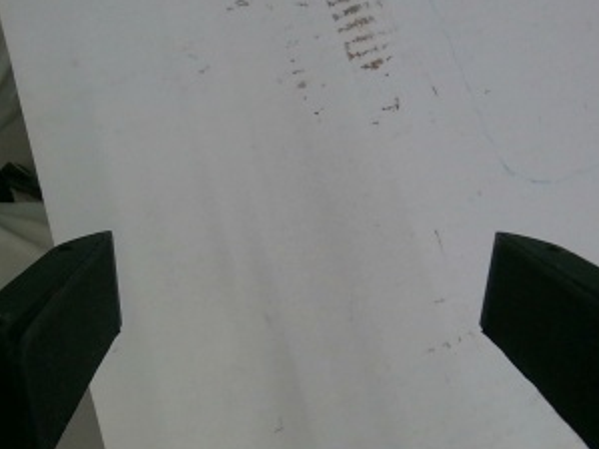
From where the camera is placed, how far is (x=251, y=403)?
0.260 meters

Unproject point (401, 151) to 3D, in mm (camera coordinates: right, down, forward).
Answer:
(69, -50, 307)

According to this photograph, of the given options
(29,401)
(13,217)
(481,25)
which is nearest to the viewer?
(29,401)

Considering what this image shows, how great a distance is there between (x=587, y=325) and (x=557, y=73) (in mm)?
329

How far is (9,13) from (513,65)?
1.182 ft

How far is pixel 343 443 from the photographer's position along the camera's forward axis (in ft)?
0.868

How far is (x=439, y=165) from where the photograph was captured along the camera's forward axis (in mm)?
310

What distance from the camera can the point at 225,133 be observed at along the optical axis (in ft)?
0.945

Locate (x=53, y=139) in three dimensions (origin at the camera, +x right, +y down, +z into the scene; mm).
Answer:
(-160, -56, 269)

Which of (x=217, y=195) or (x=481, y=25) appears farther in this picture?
(x=481, y=25)

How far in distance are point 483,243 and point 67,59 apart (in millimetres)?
307

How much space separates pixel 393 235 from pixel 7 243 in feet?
1.113

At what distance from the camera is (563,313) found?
3.04 inches

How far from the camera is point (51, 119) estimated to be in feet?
0.890

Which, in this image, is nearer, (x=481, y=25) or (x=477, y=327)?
(x=477, y=327)

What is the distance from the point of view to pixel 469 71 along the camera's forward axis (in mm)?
327

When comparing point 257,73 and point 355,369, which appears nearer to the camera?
point 355,369

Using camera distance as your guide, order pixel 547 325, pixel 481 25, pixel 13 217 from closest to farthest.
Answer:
pixel 547 325 → pixel 481 25 → pixel 13 217

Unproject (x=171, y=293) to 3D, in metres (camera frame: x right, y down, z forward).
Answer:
(-0.080, 0.043, 0.264)

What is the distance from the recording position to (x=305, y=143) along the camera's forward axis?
0.971 feet

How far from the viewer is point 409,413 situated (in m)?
0.275

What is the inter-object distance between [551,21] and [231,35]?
24.3 centimetres

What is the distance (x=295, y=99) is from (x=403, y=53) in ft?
0.290
